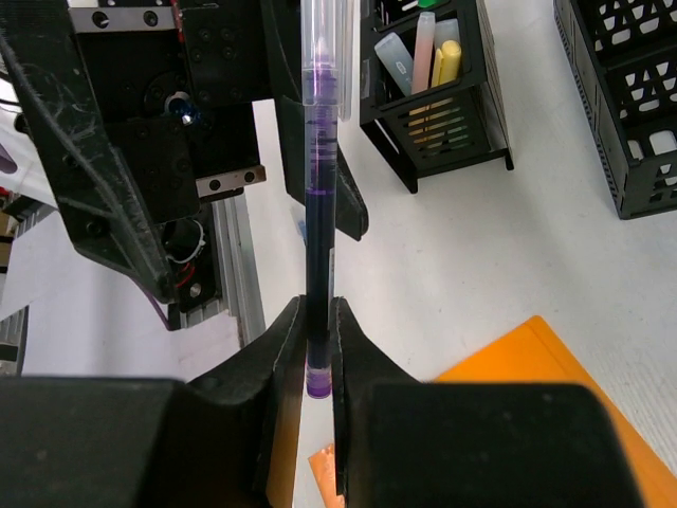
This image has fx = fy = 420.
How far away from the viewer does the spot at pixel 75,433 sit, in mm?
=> 31 millimeters
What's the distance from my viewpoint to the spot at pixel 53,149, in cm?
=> 15.7 centimeters
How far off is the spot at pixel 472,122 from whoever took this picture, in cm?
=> 36.2 centimeters
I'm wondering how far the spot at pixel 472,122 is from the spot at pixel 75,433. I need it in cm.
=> 38.2 centimeters
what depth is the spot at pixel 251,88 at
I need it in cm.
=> 20.7 centimeters
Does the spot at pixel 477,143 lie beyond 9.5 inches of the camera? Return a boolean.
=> true
